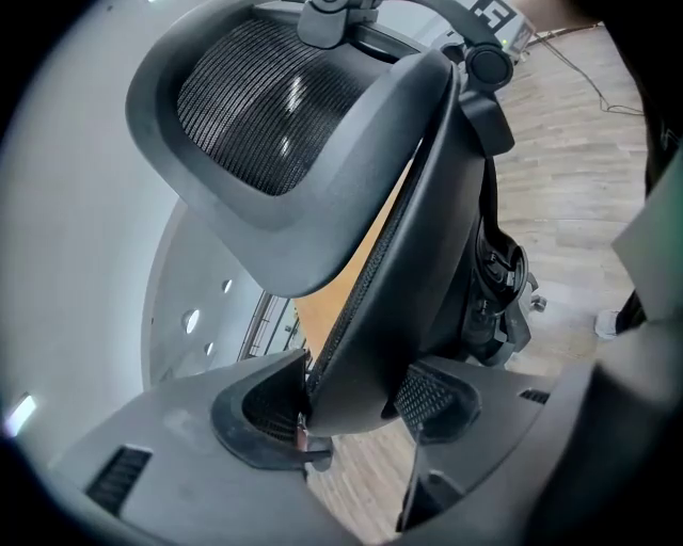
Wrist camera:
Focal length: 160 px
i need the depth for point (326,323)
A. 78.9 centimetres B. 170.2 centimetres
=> A
